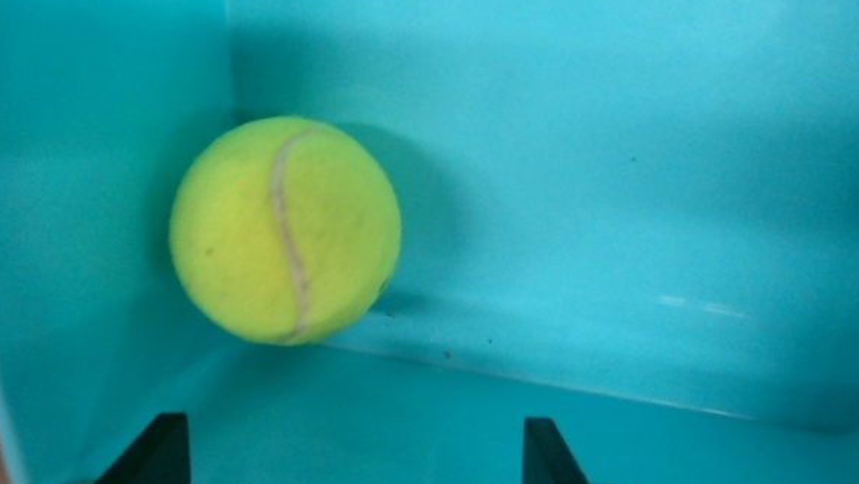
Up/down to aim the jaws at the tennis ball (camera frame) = up
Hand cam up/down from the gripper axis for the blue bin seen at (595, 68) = up
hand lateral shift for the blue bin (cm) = 6.4 right
